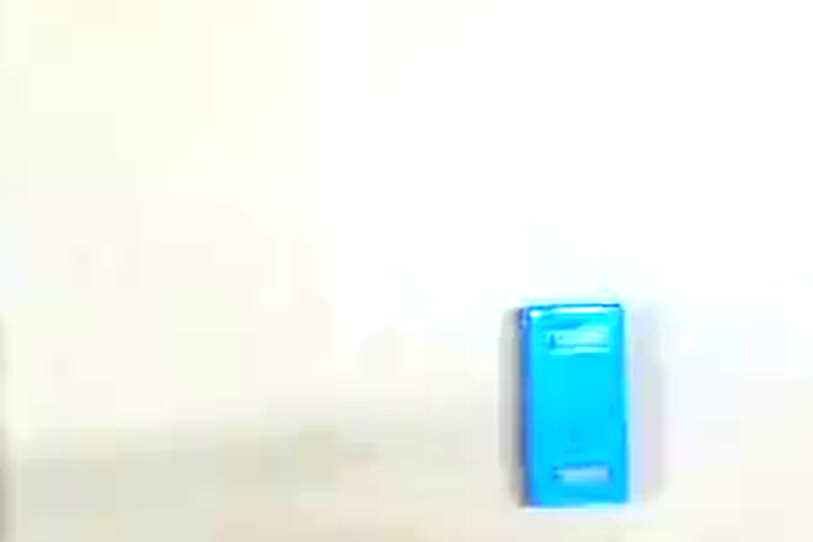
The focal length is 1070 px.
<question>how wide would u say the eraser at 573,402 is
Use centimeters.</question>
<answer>My estimate is 5.7 cm.</answer>
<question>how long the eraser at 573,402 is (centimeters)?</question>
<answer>It's about 10.9 cm long.</answer>
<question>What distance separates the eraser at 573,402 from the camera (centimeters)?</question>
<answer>Estimated at 56.8 cm.</answer>
